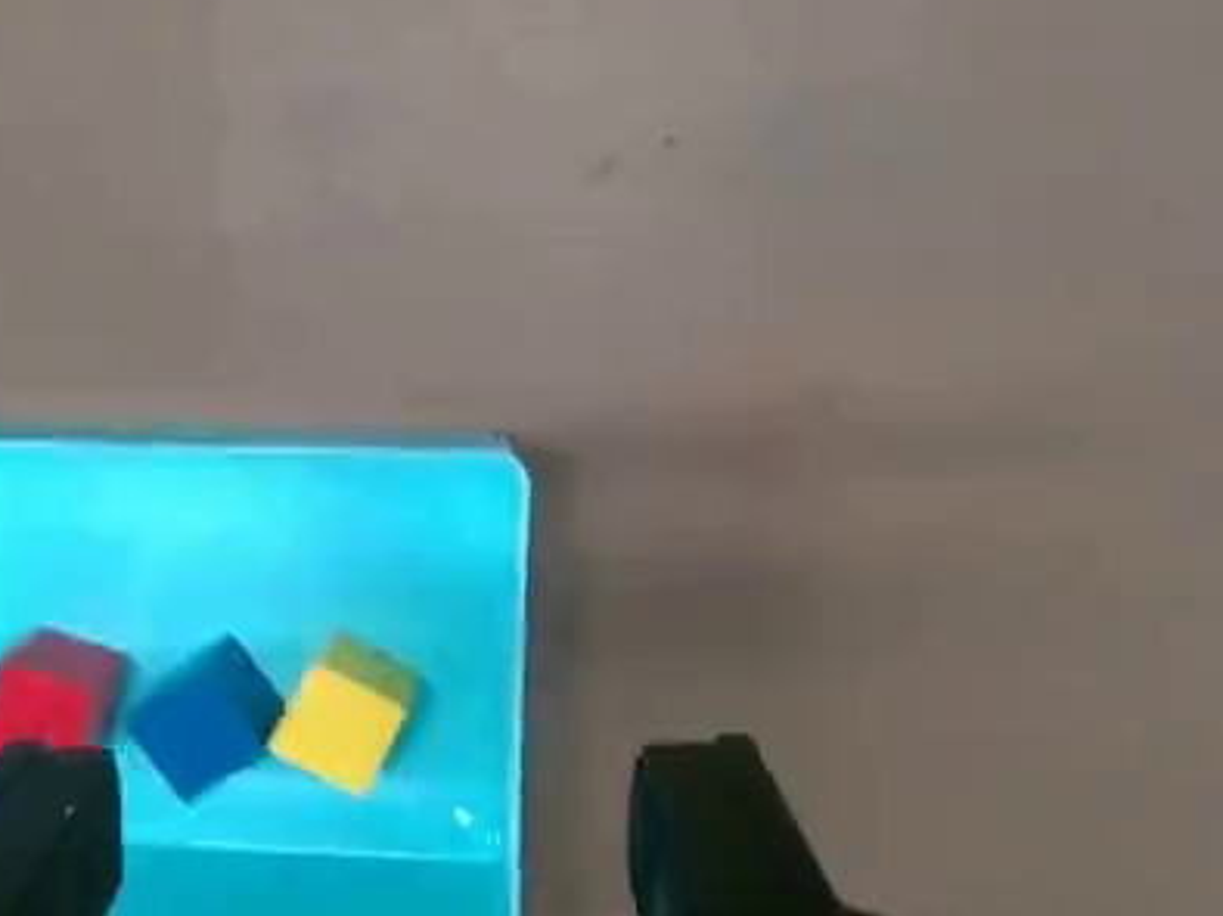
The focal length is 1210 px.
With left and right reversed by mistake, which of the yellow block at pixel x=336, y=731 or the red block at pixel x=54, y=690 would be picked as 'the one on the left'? The yellow block
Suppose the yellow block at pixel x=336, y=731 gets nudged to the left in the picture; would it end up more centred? No
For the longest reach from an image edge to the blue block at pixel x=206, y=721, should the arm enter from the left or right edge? Right
